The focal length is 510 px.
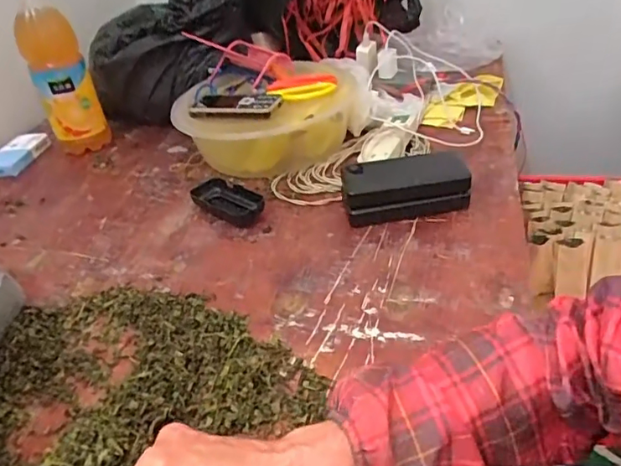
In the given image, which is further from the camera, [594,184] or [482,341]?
[594,184]

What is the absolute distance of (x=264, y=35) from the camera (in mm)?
986

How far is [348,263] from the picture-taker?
576 millimetres

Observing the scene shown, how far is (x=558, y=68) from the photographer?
827mm

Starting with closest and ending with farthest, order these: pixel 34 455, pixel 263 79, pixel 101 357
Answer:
pixel 34 455 → pixel 101 357 → pixel 263 79

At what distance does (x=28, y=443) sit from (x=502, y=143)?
2.188 feet

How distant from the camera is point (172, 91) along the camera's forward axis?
2.949 ft

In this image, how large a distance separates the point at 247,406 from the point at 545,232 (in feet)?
1.982

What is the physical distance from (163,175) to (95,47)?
12.03 inches

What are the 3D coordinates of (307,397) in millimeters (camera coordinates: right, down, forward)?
(-2, 140, 446)

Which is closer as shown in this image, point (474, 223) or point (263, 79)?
point (474, 223)

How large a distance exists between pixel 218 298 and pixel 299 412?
0.583 ft

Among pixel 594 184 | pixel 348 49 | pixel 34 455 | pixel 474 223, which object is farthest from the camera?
pixel 348 49

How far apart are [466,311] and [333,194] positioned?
0.255 metres

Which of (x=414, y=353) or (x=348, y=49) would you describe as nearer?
(x=414, y=353)

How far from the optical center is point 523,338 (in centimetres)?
34.9

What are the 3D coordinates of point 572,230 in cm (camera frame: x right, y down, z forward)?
(42.3, -0.3, 80.4)

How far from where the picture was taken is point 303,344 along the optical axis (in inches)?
19.55

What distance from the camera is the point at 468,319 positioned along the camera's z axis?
49.4 centimetres

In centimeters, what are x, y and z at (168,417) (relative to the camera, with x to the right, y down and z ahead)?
(-11.5, 15.0, 43.4)

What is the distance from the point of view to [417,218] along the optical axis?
621 mm

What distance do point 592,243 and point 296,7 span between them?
68.6 centimetres

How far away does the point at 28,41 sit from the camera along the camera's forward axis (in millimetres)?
787
